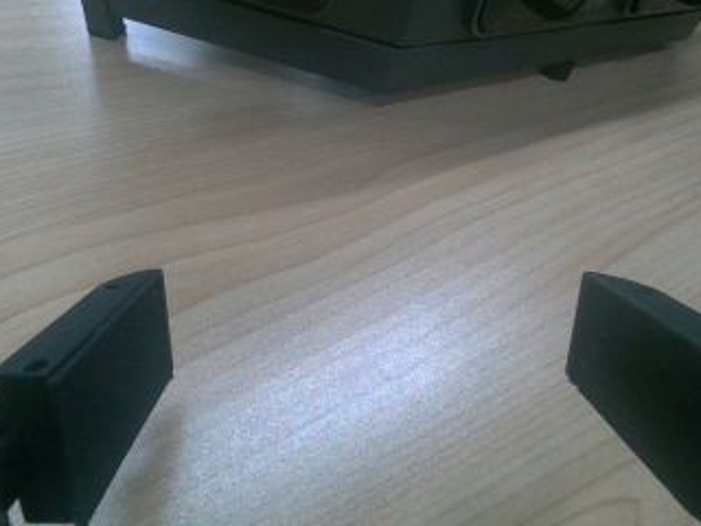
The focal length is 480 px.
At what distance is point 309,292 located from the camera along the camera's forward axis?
0.571ft

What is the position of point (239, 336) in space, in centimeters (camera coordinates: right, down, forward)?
(-3.7, 2.4, 15.7)

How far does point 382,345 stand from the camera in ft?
0.54

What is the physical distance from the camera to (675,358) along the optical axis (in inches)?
2.95

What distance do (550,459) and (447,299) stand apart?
0.206ft

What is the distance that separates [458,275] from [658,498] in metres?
0.09

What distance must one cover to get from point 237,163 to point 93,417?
16.5cm

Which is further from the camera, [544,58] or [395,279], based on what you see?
[544,58]

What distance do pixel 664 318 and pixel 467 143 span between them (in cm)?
19.7

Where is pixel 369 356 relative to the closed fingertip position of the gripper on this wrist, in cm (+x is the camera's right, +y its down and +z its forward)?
(0.2, 2.3, 4.6)

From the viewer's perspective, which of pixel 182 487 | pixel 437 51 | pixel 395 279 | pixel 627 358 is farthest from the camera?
pixel 437 51

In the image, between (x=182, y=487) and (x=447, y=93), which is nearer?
(x=182, y=487)

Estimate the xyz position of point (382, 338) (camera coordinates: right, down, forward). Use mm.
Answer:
(11, 26, 165)

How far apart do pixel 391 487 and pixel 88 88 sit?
0.787 ft

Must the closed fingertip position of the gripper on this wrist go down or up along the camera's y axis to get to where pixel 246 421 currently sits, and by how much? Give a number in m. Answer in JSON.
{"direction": "down", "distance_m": 0.039}

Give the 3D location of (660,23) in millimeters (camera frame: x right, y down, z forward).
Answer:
(224, -174, 353)

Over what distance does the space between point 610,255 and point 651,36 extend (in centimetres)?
24.4

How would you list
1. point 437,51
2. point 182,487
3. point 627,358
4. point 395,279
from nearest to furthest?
point 627,358 < point 182,487 < point 395,279 < point 437,51

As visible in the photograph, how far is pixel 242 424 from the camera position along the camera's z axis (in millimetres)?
137

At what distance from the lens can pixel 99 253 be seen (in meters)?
0.17

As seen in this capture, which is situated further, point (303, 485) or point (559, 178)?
point (559, 178)

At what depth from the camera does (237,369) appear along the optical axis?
0.487 feet

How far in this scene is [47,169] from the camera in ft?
0.65

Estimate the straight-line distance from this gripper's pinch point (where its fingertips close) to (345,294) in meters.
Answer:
0.06

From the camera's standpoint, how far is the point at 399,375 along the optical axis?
0.16 meters

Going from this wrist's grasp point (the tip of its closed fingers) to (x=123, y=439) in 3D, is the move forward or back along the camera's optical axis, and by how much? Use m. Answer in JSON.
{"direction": "back", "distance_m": 0.035}

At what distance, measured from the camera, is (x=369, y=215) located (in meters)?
0.21
